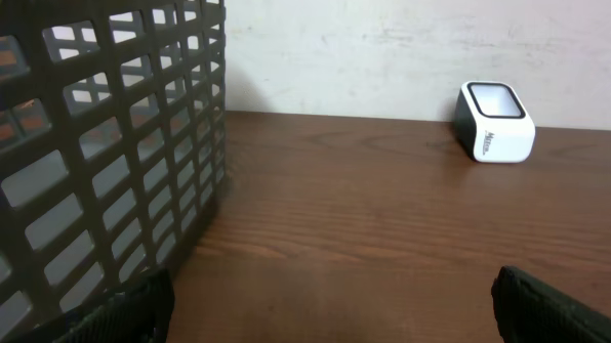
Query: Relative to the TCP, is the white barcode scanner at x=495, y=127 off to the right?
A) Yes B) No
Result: A)
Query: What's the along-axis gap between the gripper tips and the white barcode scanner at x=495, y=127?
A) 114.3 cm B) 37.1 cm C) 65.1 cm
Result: B)
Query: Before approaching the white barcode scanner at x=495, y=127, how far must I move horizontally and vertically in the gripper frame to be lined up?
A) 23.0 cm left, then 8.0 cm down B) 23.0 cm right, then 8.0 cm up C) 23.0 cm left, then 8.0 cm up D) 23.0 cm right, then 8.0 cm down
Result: D)
